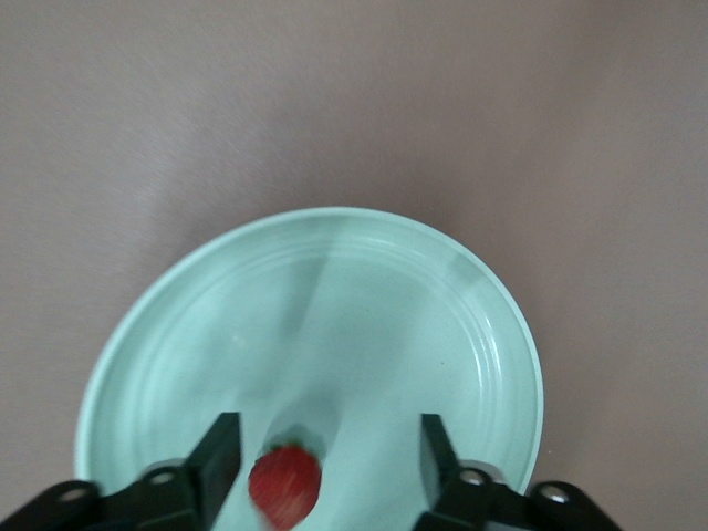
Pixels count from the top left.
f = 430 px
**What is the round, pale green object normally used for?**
Holding or serving food

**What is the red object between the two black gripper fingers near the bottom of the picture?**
It is a strawberry.

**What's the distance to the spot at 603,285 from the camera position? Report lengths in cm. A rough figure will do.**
23

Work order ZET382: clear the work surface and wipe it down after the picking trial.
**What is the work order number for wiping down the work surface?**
The work order number is ZET382.

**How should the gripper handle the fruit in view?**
Close on it slowly and with light force, because it is soft and bruises easily.

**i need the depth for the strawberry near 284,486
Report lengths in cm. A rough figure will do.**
17

